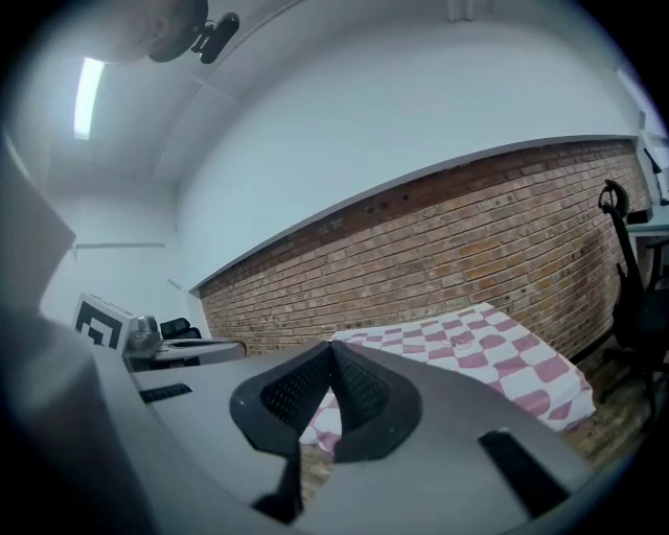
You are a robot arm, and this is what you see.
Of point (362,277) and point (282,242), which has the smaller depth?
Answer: point (362,277)
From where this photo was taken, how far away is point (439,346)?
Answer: 18.1 in
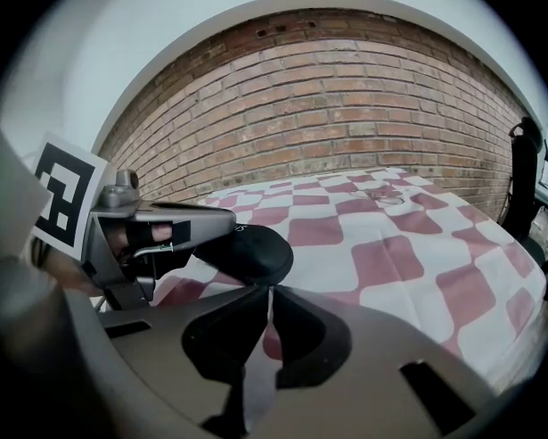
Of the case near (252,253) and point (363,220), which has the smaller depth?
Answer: the case near (252,253)
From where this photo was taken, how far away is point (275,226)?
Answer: 9.7 in
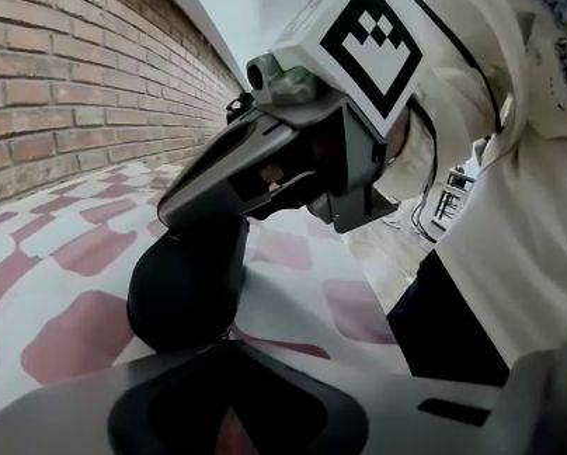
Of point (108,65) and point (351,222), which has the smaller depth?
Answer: point (351,222)
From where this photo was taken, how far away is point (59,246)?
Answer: 5.6 in
